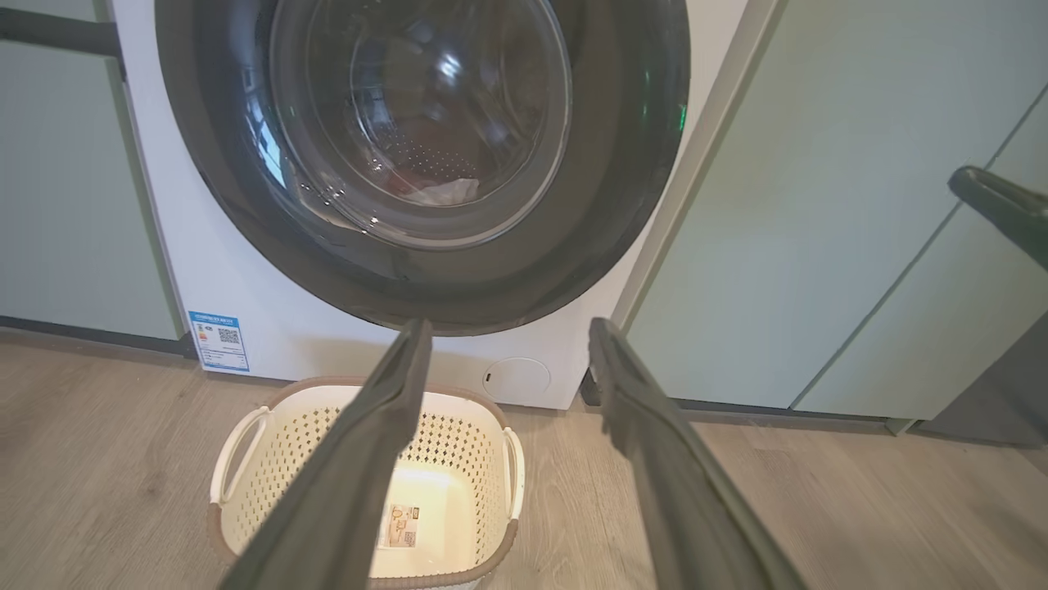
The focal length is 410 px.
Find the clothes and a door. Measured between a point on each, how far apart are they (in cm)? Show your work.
Clothes: pixel (436, 193), depth ≈ 49.6 cm
Door: pixel (629, 163), depth ≈ 40.3 cm
Difference across the image ≈ 21.1 cm
Depth difference = 49.6 - 40.3 = 9.3 cm
Straight-line distance = sqrt(difference across the image^2 + depth difference^2) = sqrt(21.1^2 + 9.3^2) = 23.1 cm
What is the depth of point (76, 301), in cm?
54.1
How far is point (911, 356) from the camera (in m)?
0.741
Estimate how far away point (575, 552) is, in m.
0.552
